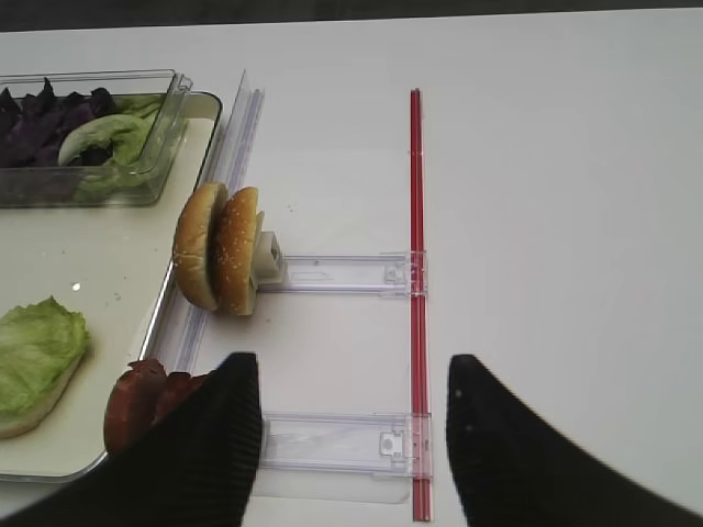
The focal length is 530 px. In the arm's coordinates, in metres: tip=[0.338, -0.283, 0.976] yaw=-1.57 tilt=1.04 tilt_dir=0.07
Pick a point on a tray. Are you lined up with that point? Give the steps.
Tray: pixel (101, 260)
Spot straight below the gripper: below the image
Offset right in the image ~ -0.226 m
Offset up in the image ~ 0.209 m
Image right, in the arm's axes = (cos(yaw), sin(yaw)) = (cos(-1.57), sin(-1.57)) = (0.001, -1.000)
Image up, in the arm's axes = (-sin(yaw), cos(yaw)) = (1.000, 0.001)
Move = offset right * image right + offset up * image up = -0.226 * (0.001, -1.000) + 0.209 * (1.000, 0.001) = (0.209, 0.226) m
Target = tip + move = (0.338, -0.283) + (0.209, 0.226) = (0.547, -0.057) m
Distance to move = sqrt(0.209**2 + 0.226**2) = 0.308 m
Lined up (within 0.02 m)? 0.308 >= 0.02, so no
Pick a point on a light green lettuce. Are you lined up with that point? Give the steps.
Light green lettuce: pixel (45, 337)
Spot straight below the gripper: below the image
Offset right in the image ~ -0.236 m
Offset up in the image ~ 0.132 m
Image right, in the arm's axes = (cos(yaw), sin(yaw)) = (cos(-1.57), sin(-1.57)) = (0.001, -1.000)
Image up, in the arm's axes = (-sin(yaw), cos(yaw)) = (1.000, 0.001)
Move = offset right * image right + offset up * image up = -0.236 * (0.001, -1.000) + 0.132 * (1.000, 0.001) = (0.132, 0.236) m
Target = tip + move = (0.338, -0.283) + (0.132, 0.236) = (0.470, -0.047) m
Distance to move = sqrt(0.132**2 + 0.236**2) = 0.270 m
Lined up (within 0.02 m)? 0.270 >= 0.02, so no
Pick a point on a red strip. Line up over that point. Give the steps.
Red strip: pixel (419, 332)
Spot straight below the gripper: below the image
Offset right in the image ~ 0.024 m
Offset up in the image ~ 0.136 m
Image right, in the arm's axes = (cos(yaw), sin(yaw)) = (cos(-1.57), sin(-1.57)) = (0.001, -1.000)
Image up, in the arm's axes = (-sin(yaw), cos(yaw)) = (1.000, 0.001)
Move = offset right * image right + offset up * image up = 0.024 * (0.001, -1.000) + 0.136 * (1.000, 0.001) = (0.136, -0.024) m
Target = tip + move = (0.338, -0.283) + (0.136, -0.024) = (0.474, -0.307) m
Distance to move = sqrt(0.136**2 + (-0.024)**2) = 0.138 m
Lined up already (within 0.02 m)? 0.138 >= 0.02, so no
